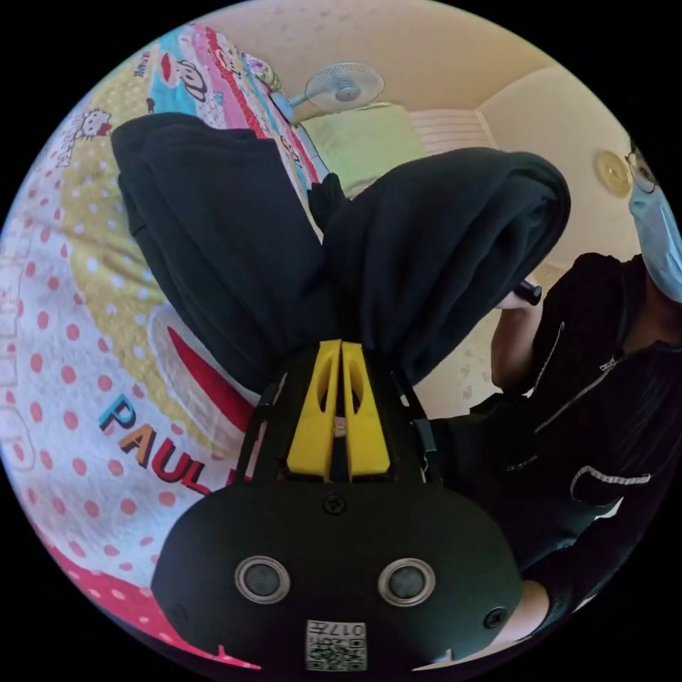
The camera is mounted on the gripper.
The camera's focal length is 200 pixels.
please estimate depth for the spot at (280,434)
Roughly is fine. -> 0.07 m.
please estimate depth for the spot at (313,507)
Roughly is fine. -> 0.04 m.
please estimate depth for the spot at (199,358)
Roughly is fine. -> 0.13 m.
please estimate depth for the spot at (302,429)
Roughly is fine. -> 0.07 m.
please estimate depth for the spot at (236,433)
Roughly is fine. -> 0.13 m.
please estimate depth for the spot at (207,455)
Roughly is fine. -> 0.10 m.
